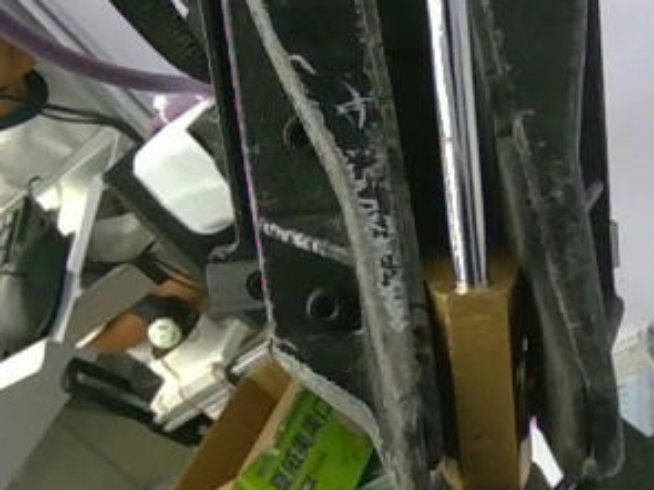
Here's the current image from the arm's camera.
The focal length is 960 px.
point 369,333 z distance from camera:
4.8in
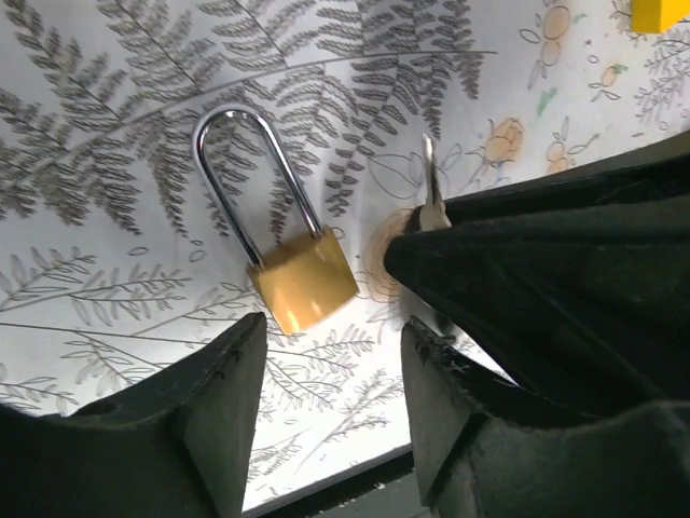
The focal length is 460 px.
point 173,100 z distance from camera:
4.7in
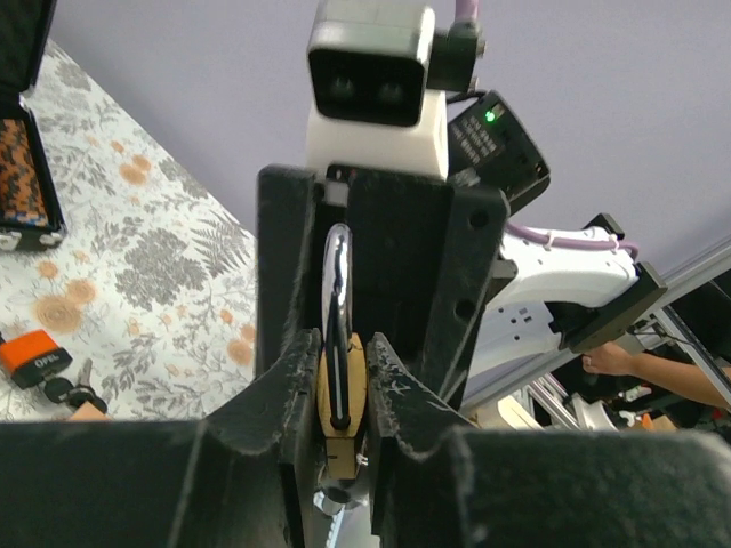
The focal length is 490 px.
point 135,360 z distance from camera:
20.1in
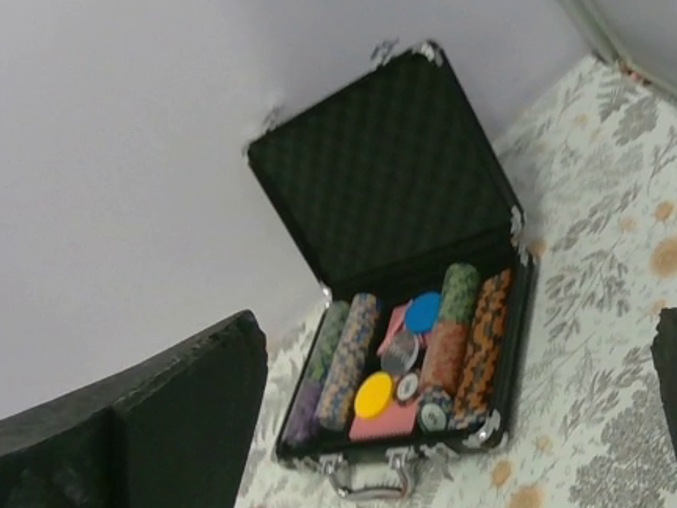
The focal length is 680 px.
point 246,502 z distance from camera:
31.6in
